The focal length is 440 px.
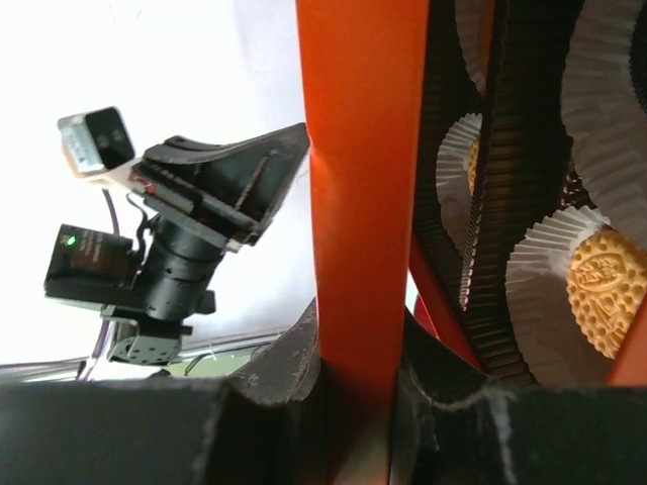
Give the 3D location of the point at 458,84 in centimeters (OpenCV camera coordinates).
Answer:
(8.9, -10.4, 28.0)

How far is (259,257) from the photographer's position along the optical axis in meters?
0.910

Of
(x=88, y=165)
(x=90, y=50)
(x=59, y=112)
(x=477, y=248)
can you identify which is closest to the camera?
(x=477, y=248)

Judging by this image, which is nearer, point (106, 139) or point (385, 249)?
point (385, 249)

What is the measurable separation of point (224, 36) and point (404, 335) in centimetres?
62.6

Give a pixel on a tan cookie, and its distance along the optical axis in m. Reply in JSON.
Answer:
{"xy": [610, 288], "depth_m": 0.149}

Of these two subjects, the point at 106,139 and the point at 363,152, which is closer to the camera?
the point at 363,152

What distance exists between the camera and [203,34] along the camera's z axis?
2.021 ft

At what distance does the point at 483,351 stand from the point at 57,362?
3.507 ft

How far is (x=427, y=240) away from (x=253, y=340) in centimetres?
81.5

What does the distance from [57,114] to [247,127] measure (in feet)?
0.881

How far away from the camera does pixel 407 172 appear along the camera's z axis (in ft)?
0.211

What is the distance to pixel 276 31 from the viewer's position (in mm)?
621

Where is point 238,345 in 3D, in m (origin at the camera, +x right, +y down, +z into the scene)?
(-0.193, 0.236, 1.023)

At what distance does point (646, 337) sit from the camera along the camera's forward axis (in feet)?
0.393

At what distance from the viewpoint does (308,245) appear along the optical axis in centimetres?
90.2

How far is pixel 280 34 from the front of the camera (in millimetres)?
624

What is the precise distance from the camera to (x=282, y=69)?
2.158ft
